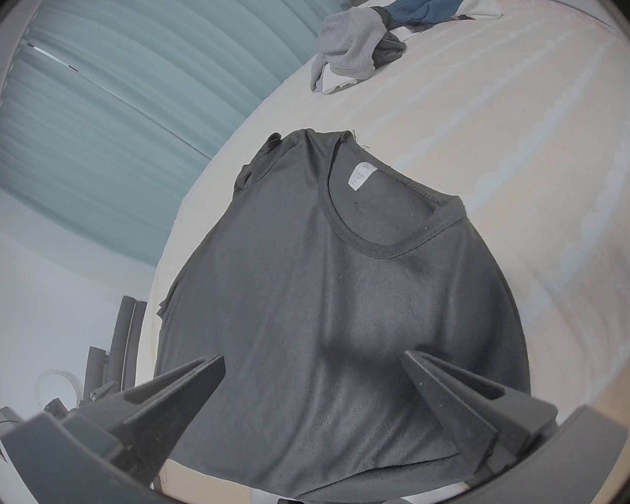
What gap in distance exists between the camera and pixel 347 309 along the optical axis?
144 millimetres

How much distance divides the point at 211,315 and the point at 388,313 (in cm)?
24.9

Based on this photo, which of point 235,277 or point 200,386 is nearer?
point 200,386

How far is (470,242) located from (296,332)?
150mm

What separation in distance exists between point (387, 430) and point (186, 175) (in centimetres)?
188.8

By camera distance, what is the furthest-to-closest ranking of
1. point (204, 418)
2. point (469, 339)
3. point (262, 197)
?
point (262, 197), point (204, 418), point (469, 339)

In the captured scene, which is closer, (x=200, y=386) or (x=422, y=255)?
(x=200, y=386)

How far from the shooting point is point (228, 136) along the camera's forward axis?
127.6 centimetres

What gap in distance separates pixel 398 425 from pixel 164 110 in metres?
1.820

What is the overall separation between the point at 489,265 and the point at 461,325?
0.133 feet

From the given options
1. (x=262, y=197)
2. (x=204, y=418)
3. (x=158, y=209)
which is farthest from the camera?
(x=158, y=209)

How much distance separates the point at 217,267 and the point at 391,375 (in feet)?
0.963

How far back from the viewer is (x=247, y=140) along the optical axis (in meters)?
0.640

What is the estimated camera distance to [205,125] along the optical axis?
1169mm

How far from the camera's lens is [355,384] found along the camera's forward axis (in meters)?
0.115

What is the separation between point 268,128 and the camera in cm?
51.3

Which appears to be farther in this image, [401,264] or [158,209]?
[158,209]

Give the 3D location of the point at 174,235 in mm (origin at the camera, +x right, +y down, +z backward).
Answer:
(-696, -85, -834)

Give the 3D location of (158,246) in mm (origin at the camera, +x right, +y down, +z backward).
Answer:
(-1799, -78, -1871)

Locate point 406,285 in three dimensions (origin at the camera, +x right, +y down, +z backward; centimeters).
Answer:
(6.2, 2.2, -12.4)

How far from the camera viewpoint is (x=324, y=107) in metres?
0.333

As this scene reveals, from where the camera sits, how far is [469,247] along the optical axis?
4.17 inches

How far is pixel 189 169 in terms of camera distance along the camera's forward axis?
137.2 cm
